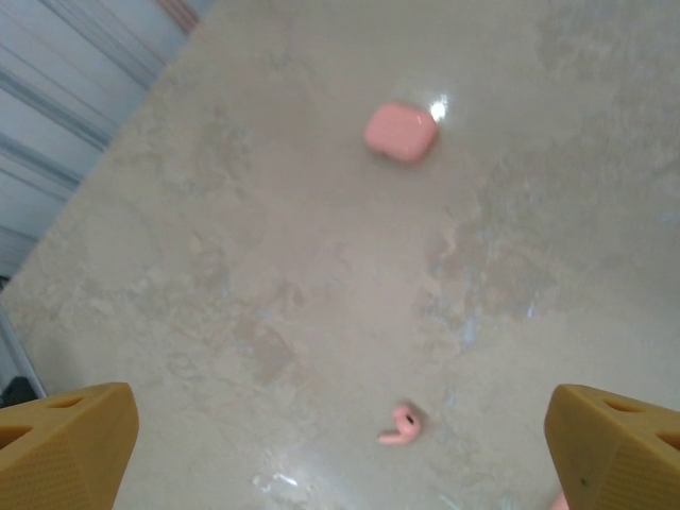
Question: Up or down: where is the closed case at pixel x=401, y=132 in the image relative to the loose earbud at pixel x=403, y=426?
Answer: up

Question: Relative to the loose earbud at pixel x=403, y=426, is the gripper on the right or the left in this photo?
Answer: left

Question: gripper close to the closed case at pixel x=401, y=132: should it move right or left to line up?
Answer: right

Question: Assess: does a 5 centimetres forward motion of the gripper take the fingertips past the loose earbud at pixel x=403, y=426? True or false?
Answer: False

